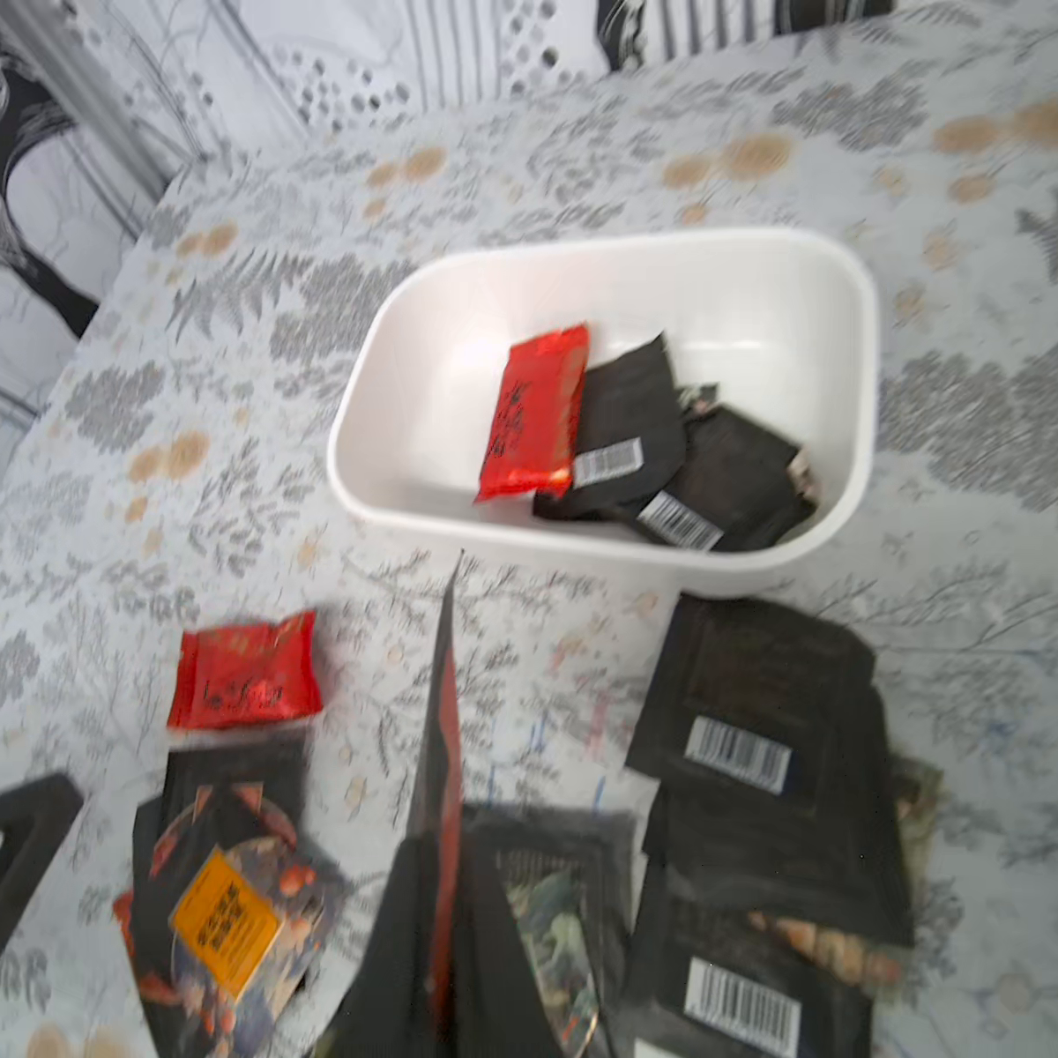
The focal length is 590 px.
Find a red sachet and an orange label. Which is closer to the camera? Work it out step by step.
Red sachet: at (534, 424), depth ≈ 32.8 cm
Orange label: at (223, 916), depth ≈ 28.0 cm
Comparison: 28.0 < 32.8
Closer to the camera: orange label
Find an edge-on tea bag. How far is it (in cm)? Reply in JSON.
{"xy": [629, 446], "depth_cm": 30.6}
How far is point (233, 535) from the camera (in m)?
0.413
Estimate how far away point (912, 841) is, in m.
0.217
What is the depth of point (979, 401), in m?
0.276
